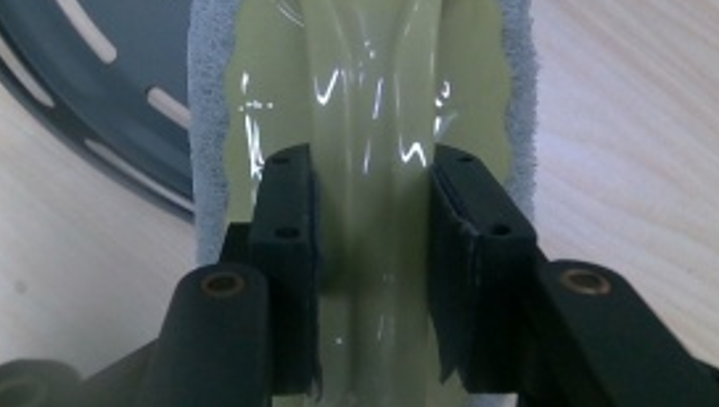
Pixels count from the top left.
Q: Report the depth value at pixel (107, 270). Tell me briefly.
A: Estimated at 26.0 cm.
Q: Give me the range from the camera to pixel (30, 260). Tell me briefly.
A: 25.8 cm.
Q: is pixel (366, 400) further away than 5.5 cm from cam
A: Yes.
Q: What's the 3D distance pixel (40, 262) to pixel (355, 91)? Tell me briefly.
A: ~22.6 cm
